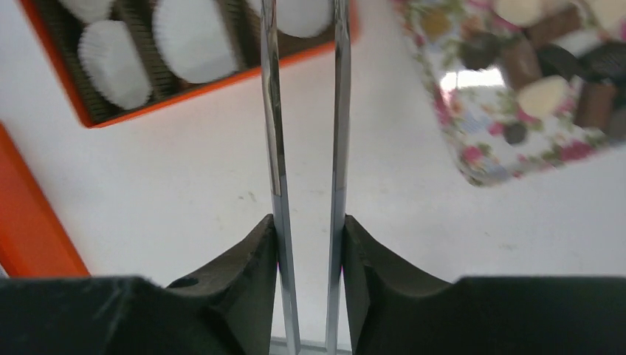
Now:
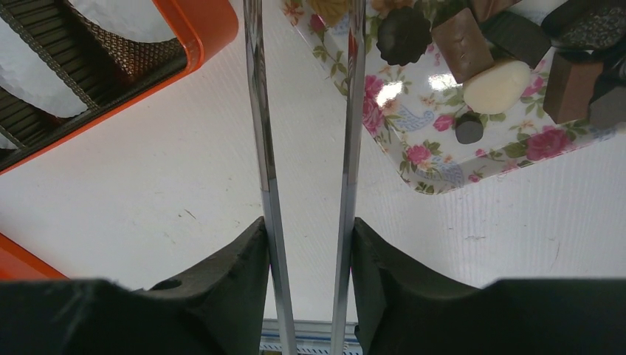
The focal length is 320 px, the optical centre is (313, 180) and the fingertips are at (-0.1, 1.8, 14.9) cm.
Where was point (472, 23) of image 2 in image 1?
[529, 48]
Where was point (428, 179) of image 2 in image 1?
[479, 176]
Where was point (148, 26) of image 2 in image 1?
[305, 22]
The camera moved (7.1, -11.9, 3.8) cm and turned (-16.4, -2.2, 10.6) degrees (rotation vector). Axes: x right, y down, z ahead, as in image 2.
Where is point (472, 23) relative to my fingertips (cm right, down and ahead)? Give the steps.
Same point in image 1: (529, 48)
Lens distortion: small
Without the rotation = (529, 48) rotated by (16.4, 2.2, -10.6) degrees = (552, -136)
Disparity in y = -136 - 23 = -159 px
Pixels from centre = -136 - 180 = -316 px
Depth = (focal length * move down - pixels from centre * move ahead) / disparity = (320 * (-11.9) - (-316) * 3.8) / (-159) = (-3808 - (-1200.8)) / (-159) = -2607.2 / (-159) = 16.4 cm
Right of the camera ~ 8.3 cm
Down from the camera ~ -8.1 cm
From the fingertips = (right, down, depth) - fingertips = (8.3, -8.1, 16.4) - (-0.1, 1.8, 14.9) = (8.4, -9.9, 1.5) cm
Would the fingertips close on that exact spot? no
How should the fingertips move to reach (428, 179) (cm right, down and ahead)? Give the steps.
Same point in image 1: (479, 176)
Lens distortion: small
Without the rotation = (479, 176) rotated by (16.4, 2.2, -10.6) degrees = (493, 46)
Disparity in y = 46 - 179 = -133 px
Pixels from centre = 46 - 180 = -134 px
Depth = (focal length * move down - pixels from centre * move ahead) / disparity = (320 * (-11.9) - (-134) * 3.8) / (-133) = (-3808 - (-509.2)) / (-133) = -3298.8 / (-133) = 24.8 cm
Right of the camera = (x - centre x) * depth / focal length = (428 - 313) * 24.8 / 320 = 8.9 cm
Down from the camera = (y - centre y) * depth / focal length = (179 - 180) * 24.8 / 320 = -0.1 cm
From the fingertips = (right, down, depth) - fingertips = (8.9, -0.1, 24.8) - (-0.1, 1.8, 14.9) = (9.0, -1.9, 9.9) cm
Would the fingertips close on that exact spot? no
